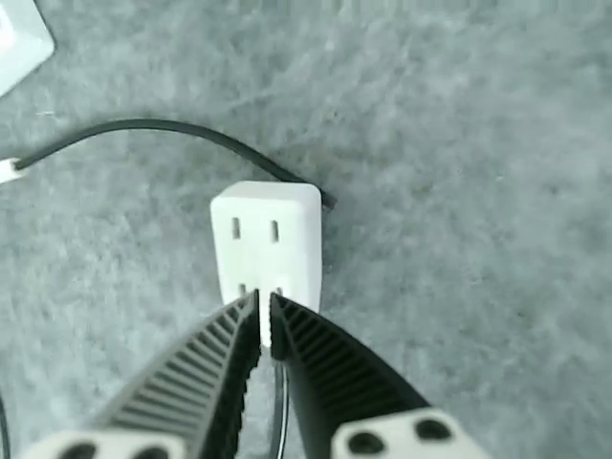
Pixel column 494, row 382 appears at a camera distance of 6.2 in.
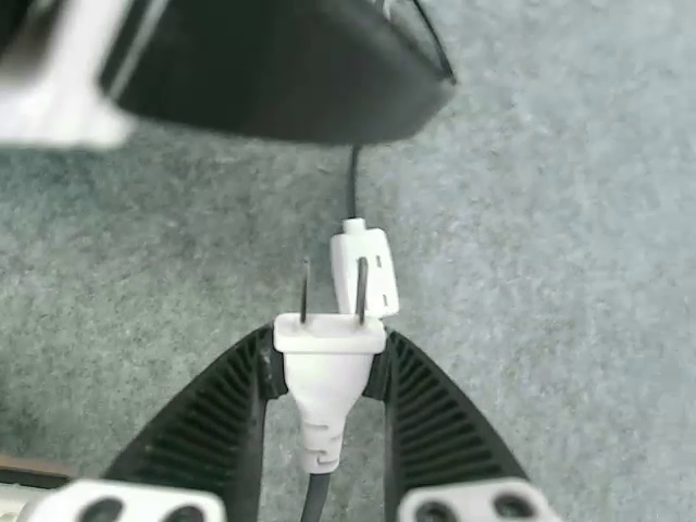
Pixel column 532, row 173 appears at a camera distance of 13.4 in.
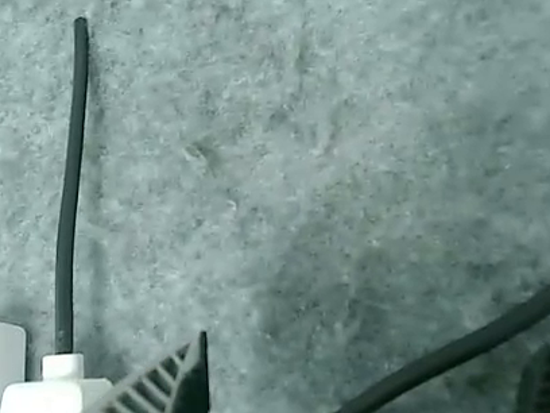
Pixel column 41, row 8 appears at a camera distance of 8.0 in.
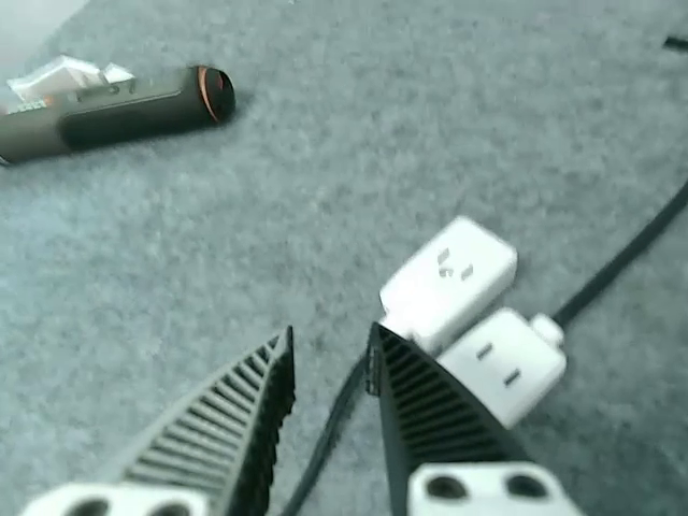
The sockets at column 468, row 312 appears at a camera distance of 6.4 in.
